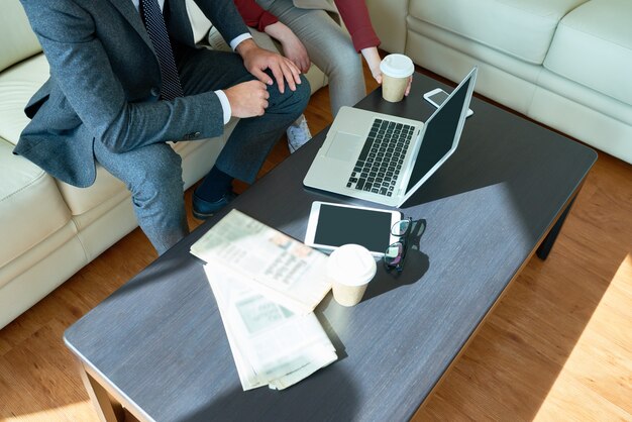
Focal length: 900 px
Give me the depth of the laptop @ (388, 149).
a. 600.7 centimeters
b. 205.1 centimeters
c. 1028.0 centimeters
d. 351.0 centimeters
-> b
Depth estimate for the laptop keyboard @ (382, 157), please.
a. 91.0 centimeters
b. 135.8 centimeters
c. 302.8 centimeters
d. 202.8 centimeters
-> d
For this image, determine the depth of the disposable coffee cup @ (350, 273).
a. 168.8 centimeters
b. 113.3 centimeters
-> a
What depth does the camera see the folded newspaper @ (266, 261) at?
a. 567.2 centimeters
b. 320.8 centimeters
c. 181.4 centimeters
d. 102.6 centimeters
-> c
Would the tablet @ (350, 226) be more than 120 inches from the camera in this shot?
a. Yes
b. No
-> b
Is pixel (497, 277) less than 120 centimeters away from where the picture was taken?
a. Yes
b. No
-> b
